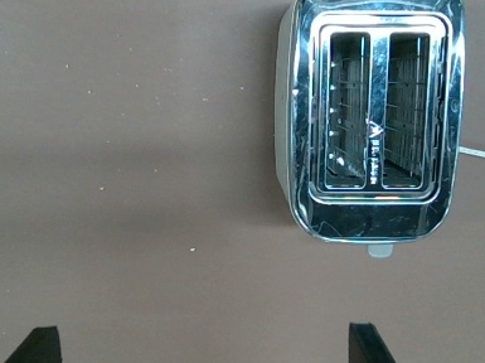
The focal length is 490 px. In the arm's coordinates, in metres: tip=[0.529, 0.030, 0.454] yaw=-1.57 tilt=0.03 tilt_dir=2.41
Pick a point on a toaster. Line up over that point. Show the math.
Toaster: pixel (369, 52)
Going straight down, the gripper lands at: (233, 151)
Offset right in the picture ≈ 0.125 m
Offset up in the picture ≈ 0.111 m
Picture right, in the arm's axes = (cos(yaw), sin(yaw)) = (cos(-1.57), sin(-1.57)) = (0.001, -1.000)
Picture up, in the arm's axes = (-sin(yaw), cos(yaw)) = (1.000, 0.001)
Move = offset right · picture right + offset up · picture up = 0.125 · (0.001, -1.000) + 0.111 · (1.000, 0.001) = (0.111, -0.125) m
Goal = tip + move = (0.529, 0.030) + (0.111, -0.125) = (0.640, -0.095) m
Distance to move = √(0.111² + (-0.125)²) = 0.167 m
Lined up already (within 0.02 m)? 0.167 ≥ 0.02, so no
